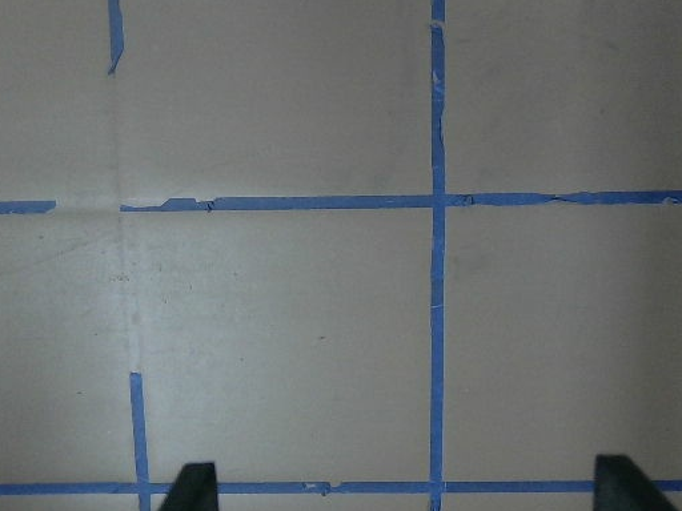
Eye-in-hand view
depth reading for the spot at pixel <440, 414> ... 50.3 centimetres
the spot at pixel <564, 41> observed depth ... 45.2 centimetres
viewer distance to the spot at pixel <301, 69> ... 46.3 centimetres
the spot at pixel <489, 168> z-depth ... 46.9 centimetres
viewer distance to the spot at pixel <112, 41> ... 46.5 centimetres
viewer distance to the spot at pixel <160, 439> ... 51.4 centimetres
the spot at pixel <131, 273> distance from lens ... 49.3 centimetres
